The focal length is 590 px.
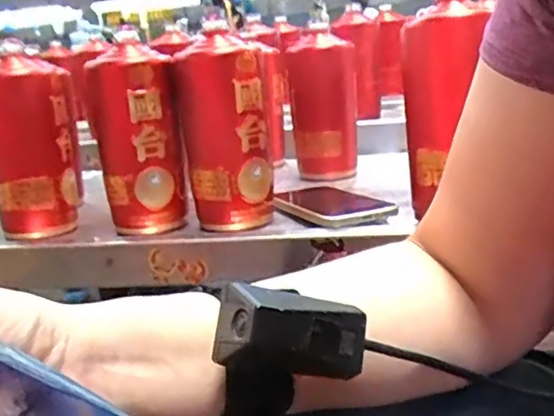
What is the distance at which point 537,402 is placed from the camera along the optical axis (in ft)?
1.073

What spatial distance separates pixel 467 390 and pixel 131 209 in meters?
0.350

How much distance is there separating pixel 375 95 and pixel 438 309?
75.9 centimetres

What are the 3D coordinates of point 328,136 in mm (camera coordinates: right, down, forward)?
(64, -88, 724)

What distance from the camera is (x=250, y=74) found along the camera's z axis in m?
0.528

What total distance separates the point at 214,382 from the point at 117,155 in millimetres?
371

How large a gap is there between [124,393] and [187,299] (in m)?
0.055

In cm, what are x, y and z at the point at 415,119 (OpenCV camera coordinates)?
(11.7, -7.5, 49.9)

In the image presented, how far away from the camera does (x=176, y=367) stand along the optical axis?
251 millimetres

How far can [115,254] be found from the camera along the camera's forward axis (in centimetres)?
53.1

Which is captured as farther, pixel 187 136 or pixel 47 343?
pixel 187 136

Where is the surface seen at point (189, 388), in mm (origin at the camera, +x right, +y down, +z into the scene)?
(-38, 77, 250)

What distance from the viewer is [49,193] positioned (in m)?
0.590

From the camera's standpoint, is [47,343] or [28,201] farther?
[28,201]

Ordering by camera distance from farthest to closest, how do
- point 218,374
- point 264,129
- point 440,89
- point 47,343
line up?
point 264,129 > point 440,89 > point 218,374 > point 47,343

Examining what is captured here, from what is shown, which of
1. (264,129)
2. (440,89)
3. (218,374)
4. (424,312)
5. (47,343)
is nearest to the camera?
(47,343)

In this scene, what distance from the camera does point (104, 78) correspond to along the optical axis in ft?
1.796

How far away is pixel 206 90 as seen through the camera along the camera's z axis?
0.568m

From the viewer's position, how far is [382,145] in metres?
0.972

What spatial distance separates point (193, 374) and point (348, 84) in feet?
1.784

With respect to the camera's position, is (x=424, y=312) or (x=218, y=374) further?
(x=424, y=312)

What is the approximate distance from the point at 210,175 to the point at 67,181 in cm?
16.8

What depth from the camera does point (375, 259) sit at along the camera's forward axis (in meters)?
0.345
